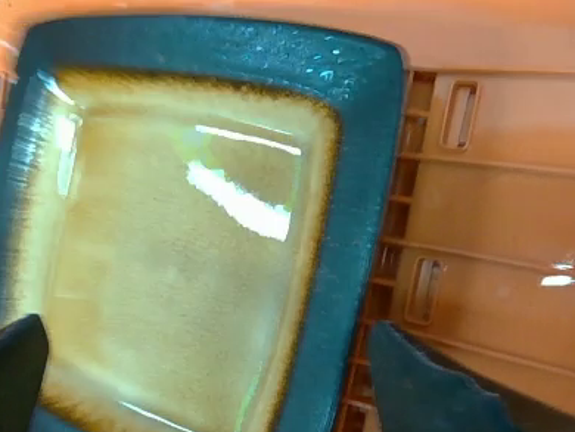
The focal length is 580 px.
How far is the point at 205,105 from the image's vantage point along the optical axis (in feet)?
0.761

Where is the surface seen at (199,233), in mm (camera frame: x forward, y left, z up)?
(238, 37, -7)

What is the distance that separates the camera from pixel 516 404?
0.092 metres

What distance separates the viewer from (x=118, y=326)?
0.252m

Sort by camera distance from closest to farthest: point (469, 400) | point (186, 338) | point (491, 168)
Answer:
point (469, 400), point (491, 168), point (186, 338)

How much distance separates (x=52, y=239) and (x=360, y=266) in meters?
0.160

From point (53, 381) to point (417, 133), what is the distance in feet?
0.641

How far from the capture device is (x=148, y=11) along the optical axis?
27.0 cm

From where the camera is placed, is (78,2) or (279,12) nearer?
(279,12)

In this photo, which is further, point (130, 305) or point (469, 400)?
point (130, 305)

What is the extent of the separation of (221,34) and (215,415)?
14.8cm

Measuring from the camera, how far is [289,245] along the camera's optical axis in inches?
8.61

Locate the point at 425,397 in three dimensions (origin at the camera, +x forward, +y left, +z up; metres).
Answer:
(0.110, -0.026, -0.034)

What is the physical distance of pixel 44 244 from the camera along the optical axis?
270 mm

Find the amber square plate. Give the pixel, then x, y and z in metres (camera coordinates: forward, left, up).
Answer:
(186,261), at (0.241, 0.043, -0.019)

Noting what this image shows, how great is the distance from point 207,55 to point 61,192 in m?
0.104

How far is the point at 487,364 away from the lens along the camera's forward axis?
0.673 ft

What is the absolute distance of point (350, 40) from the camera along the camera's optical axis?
0.196m
